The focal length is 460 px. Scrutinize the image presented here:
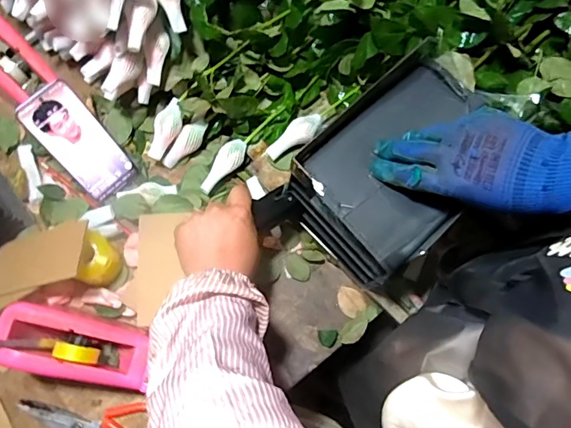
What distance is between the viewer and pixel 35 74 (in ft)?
1.95

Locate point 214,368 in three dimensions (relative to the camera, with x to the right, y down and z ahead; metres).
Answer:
(-0.051, 0.111, 0.324)

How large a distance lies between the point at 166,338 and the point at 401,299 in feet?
1.09

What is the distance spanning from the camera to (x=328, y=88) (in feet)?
2.12

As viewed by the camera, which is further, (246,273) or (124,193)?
(124,193)

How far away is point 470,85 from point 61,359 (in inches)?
20.85

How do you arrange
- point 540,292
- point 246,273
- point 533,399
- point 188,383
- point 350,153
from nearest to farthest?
point 533,399 → point 540,292 → point 188,383 → point 246,273 → point 350,153

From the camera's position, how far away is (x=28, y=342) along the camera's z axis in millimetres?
479

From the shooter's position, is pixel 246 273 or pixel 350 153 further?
pixel 350 153

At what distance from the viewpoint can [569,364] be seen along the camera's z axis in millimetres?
232

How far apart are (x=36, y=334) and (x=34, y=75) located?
34.5cm

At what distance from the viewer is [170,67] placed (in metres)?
0.60

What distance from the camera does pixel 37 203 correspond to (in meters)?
0.60

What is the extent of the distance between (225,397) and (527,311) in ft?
0.65

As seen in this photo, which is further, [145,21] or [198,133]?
[198,133]

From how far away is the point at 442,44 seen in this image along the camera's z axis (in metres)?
0.54

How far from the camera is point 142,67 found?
590mm

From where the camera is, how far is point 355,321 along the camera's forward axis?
0.59m

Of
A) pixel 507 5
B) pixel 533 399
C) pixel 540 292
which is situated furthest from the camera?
pixel 507 5

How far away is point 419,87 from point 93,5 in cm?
36.9

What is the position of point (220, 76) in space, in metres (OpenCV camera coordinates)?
(-0.093, -0.195, 0.645)

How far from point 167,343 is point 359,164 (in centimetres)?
26.9

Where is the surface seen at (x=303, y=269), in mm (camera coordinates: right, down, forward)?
(23, 73, 601)
